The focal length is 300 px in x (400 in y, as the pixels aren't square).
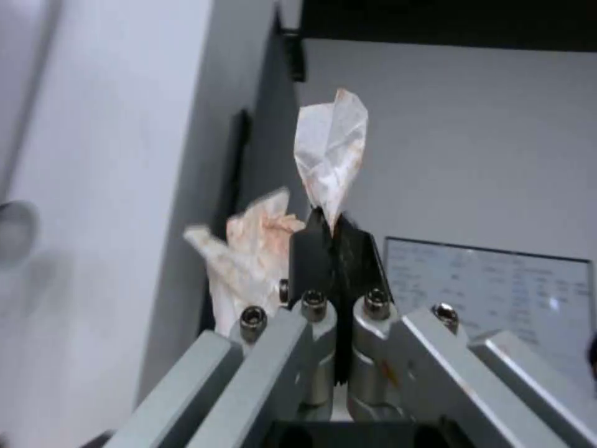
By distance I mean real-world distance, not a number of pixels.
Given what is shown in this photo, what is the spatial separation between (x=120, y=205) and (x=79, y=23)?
497 mm

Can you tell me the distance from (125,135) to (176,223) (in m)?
0.252

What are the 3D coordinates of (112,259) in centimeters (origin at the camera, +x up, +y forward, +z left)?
(-6.8, 81.0, 49.8)

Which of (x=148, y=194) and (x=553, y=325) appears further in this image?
(x=553, y=325)

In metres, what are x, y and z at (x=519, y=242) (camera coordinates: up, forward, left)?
(-0.104, 2.470, -1.787)

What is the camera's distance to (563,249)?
2391 mm

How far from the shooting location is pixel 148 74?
871 mm

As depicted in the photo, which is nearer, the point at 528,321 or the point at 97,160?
the point at 97,160

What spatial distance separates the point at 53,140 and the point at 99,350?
0.502 meters

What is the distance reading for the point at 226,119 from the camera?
1.002m

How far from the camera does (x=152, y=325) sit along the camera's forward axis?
2.506 feet

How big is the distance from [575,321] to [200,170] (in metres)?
2.832

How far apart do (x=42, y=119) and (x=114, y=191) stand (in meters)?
0.334

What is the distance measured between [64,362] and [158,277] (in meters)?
0.296

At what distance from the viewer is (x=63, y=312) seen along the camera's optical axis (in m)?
0.812

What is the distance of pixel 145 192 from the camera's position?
81.9 centimetres

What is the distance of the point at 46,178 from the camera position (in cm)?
89.4

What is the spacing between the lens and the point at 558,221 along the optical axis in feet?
7.970

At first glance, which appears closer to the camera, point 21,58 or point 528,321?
point 21,58

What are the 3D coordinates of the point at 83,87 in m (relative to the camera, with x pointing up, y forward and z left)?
(0.312, 0.912, 0.652)

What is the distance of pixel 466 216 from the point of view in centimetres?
257.4
